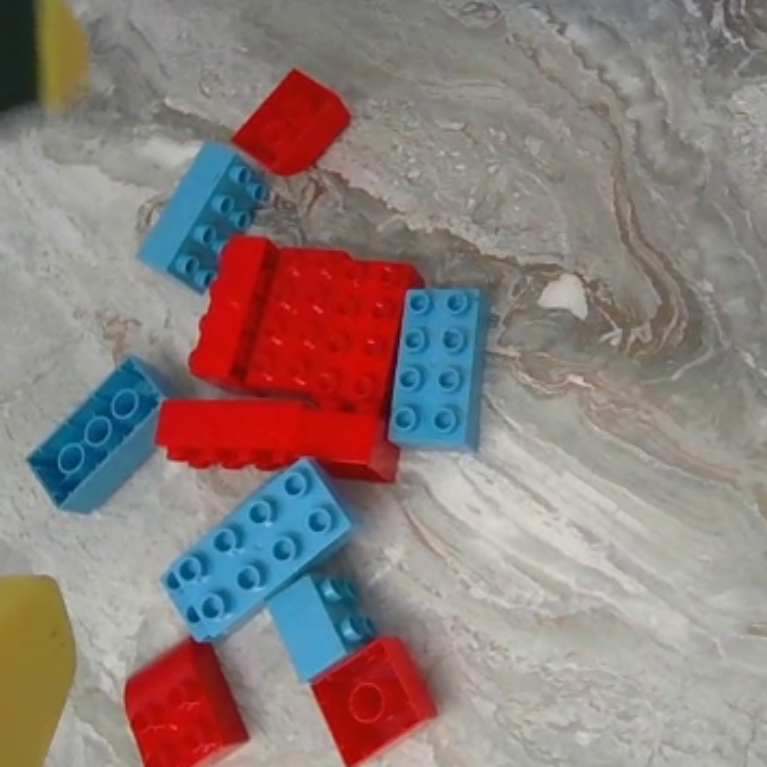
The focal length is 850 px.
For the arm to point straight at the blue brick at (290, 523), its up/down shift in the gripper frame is 0.135 m down.
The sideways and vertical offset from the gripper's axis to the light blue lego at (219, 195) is 0.116 m left and 0.054 m down.
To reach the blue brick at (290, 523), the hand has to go left.
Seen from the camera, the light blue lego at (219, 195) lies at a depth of 0.385 m.
